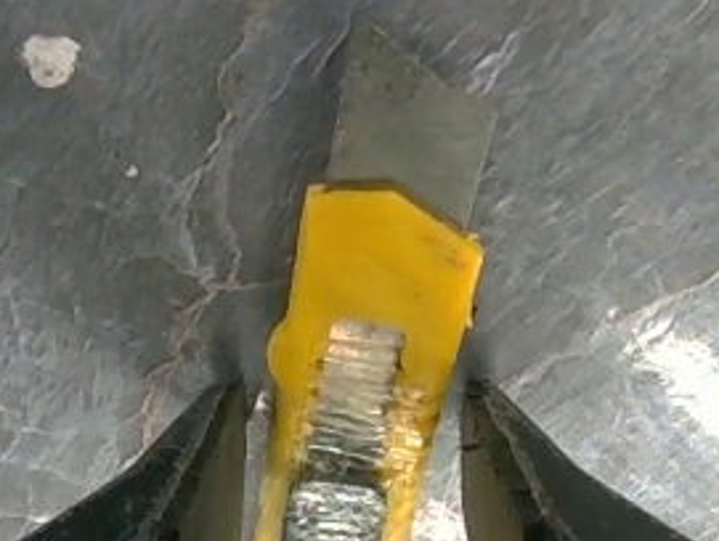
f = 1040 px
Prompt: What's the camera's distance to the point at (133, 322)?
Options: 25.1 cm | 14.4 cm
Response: 14.4 cm

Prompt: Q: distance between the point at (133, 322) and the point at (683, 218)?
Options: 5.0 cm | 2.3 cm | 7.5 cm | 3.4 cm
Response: 7.5 cm

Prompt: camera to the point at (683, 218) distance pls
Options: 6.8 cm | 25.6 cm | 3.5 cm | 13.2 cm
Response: 13.2 cm

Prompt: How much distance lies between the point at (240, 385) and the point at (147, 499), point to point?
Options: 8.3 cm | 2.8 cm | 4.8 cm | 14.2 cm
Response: 4.8 cm

